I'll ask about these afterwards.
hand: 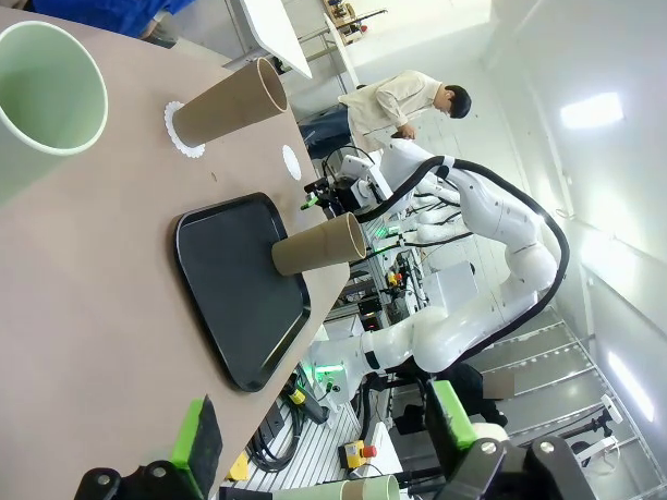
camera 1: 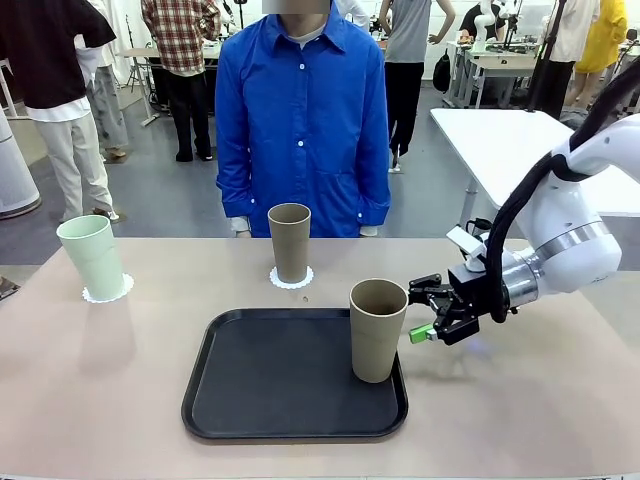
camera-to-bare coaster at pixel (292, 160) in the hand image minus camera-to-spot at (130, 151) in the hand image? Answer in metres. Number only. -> 0.56
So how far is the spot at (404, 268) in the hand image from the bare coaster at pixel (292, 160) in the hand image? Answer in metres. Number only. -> 2.02
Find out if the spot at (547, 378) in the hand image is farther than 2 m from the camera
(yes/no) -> yes
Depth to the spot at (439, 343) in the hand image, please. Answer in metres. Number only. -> 0.92
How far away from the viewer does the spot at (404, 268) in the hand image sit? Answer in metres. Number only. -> 2.87
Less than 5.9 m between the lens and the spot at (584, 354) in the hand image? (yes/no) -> yes
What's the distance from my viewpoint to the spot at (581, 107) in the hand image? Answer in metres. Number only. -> 2.90
